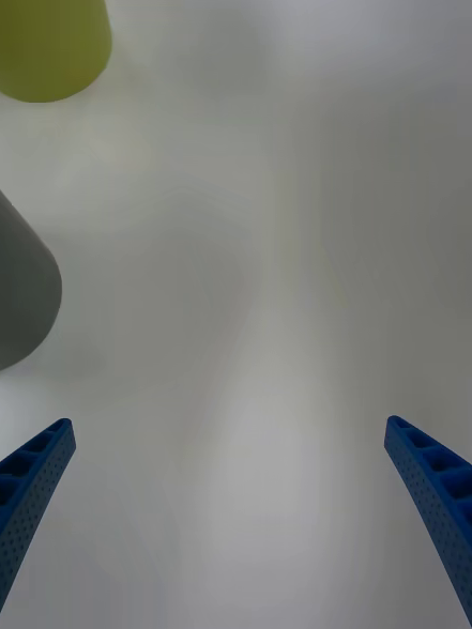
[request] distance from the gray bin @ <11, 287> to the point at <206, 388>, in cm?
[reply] 18.9
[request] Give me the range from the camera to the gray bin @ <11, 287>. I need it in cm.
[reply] 31.0
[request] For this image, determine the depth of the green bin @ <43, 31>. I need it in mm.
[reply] 388
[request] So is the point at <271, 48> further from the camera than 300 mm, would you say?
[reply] yes
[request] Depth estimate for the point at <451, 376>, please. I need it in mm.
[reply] 408
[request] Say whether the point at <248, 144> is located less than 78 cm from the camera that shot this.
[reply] yes
